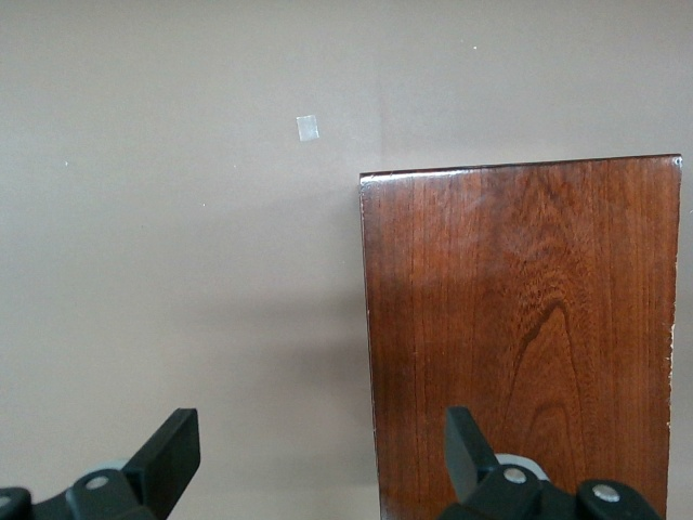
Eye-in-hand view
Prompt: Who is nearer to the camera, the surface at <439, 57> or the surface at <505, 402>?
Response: The surface at <505, 402>

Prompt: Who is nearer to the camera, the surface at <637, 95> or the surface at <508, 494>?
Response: The surface at <508, 494>

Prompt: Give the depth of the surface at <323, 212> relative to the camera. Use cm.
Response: 54.2cm

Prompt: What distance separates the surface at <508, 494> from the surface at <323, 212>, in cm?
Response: 46.5cm

